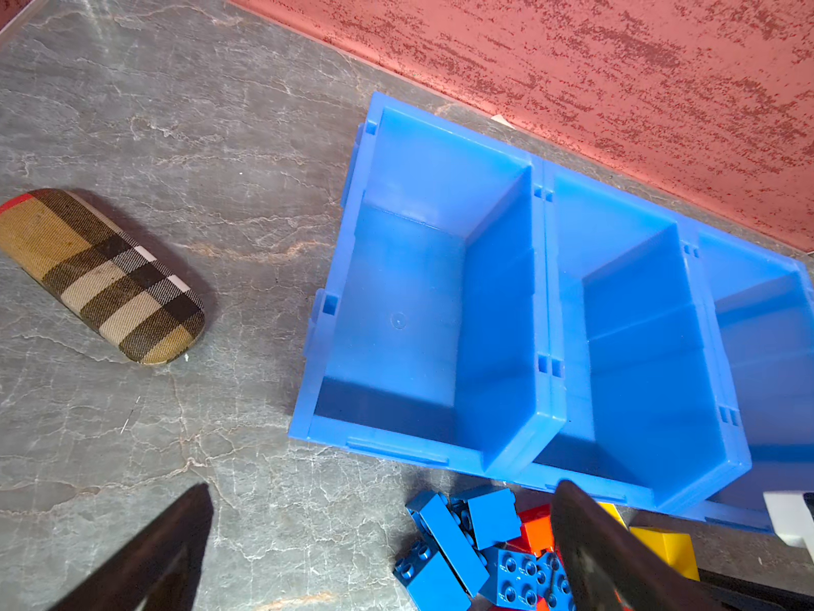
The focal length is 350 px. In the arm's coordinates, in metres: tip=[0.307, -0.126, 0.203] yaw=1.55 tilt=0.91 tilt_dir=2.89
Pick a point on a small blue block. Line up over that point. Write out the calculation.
Small blue block: at (519, 581)
Where the gripper would land: (311, 475)
Error right in the picture ≈ 0.146 m
Error up in the picture ≈ -0.065 m
Picture right, in the arm's axes = (cos(yaw), sin(yaw)) = (cos(1.55), sin(1.55)) = (0.021, 1.000)
Picture up, in the arm's axes = (-sin(yaw), cos(yaw)) = (-1.000, 0.021)
Move = error right × picture right + error up × picture up = 0.146 × (0.021, 1.000) + (-0.065) × (-1.000, 0.021) = (0.068, 0.145) m
Goal = tip + move = (0.307, -0.126) + (0.068, 0.145) = (0.375, 0.019) m
Distance to move = √(0.068² + 0.145²) = 0.160 m
Already lined up (within 0.02 m)? 0.160 ≥ 0.02, so no
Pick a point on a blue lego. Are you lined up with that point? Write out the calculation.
Blue lego: at (437, 523)
Where the gripper would land: (311, 475)
Error right in the picture ≈ 0.089 m
Error up in the picture ≈ -0.030 m
Picture right, in the arm's axes = (cos(yaw), sin(yaw)) = (cos(1.55), sin(1.55)) = (0.021, 1.000)
Picture up, in the arm's axes = (-sin(yaw), cos(yaw)) = (-1.000, 0.021)
Move = error right × picture right + error up × picture up = 0.089 × (0.021, 1.000) + (-0.030) × (-1.000, 0.021) = (0.032, 0.088) m
Goal = tip + move = (0.307, -0.126) + (0.032, 0.088) = (0.339, -0.038) m
Distance to move = √(0.032² + 0.088²) = 0.094 m
Lined up (within 0.02 m)? 0.094 ≥ 0.02, so no
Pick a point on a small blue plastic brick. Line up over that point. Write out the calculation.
Small blue plastic brick: at (424, 572)
Where the gripper would land: (311, 475)
Error right in the picture ≈ 0.077 m
Error up in the picture ≈ -0.057 m
Picture right, in the arm's axes = (cos(yaw), sin(yaw)) = (cos(1.55), sin(1.55)) = (0.021, 1.000)
Picture up, in the arm's axes = (-sin(yaw), cos(yaw)) = (-1.000, 0.021)
Move = error right × picture right + error up × picture up = 0.077 × (0.021, 1.000) + (-0.057) × (-1.000, 0.021) = (0.059, 0.076) m
Goal = tip + move = (0.307, -0.126) + (0.059, 0.076) = (0.366, -0.050) m
Distance to move = √(0.059² + 0.076²) = 0.096 m
Already lined up (within 0.02 m)? 0.096 ≥ 0.02, so no
